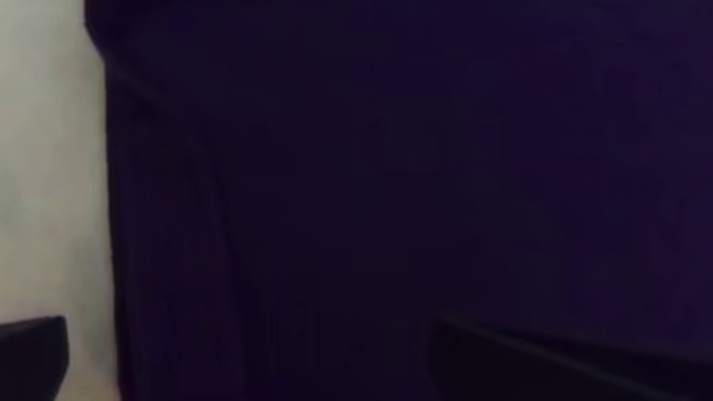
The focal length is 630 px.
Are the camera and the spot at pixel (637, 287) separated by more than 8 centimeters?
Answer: yep
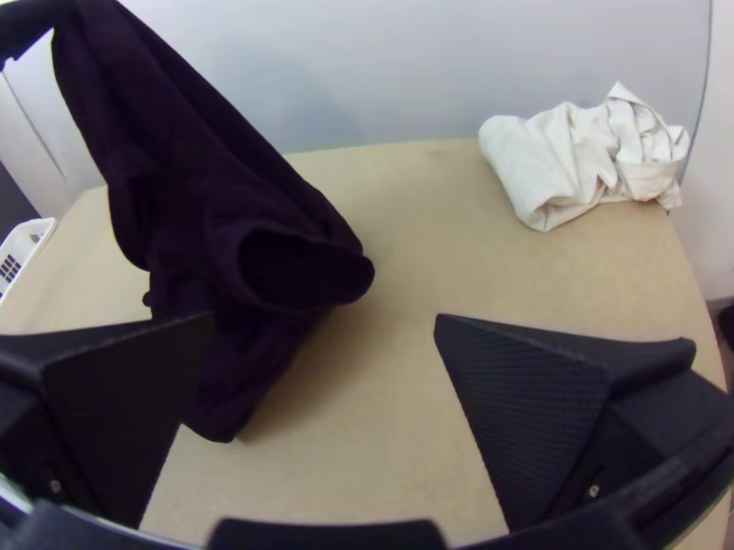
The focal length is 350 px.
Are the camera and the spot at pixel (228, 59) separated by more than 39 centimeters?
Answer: yep
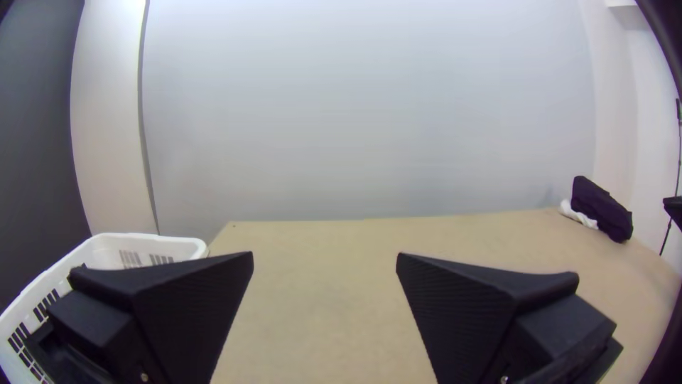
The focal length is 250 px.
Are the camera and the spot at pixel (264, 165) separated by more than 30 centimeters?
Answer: yep
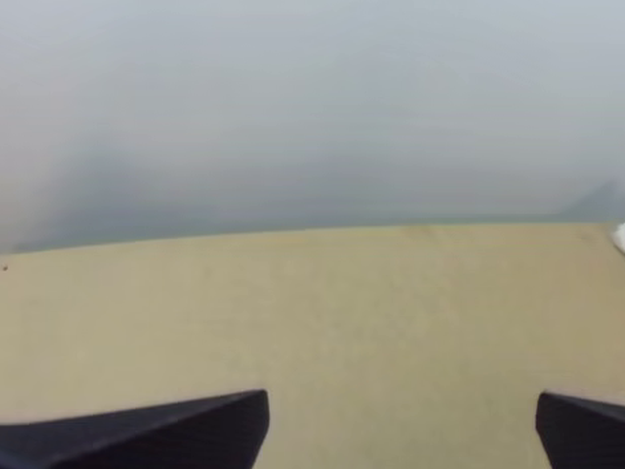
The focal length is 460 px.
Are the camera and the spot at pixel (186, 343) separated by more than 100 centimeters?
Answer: nope
